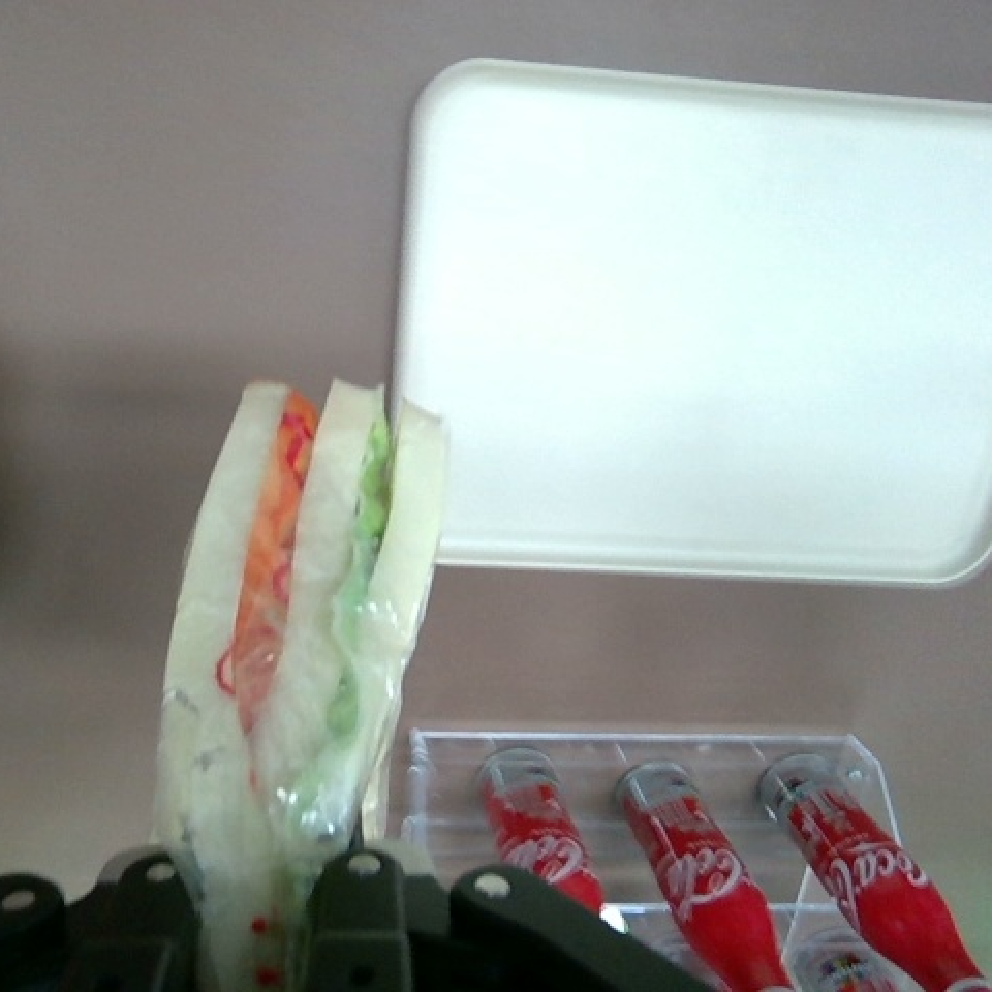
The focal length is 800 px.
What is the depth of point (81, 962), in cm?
8.9
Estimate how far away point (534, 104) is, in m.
0.401
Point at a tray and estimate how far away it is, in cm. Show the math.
Location: (716, 311)
Edge pixels: (711, 574), (732, 83)
Span in pixels = sqrt((732 - 711)**2 + (574 - 83)**2) = 491 px
True span ~ 27.4 cm
Distance = focal length * true span / span in pixels = 800 * 27.4 / 491 = 44.6 cm
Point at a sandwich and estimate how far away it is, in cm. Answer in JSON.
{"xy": [306, 621], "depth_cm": 13.8}
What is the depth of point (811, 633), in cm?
51.7
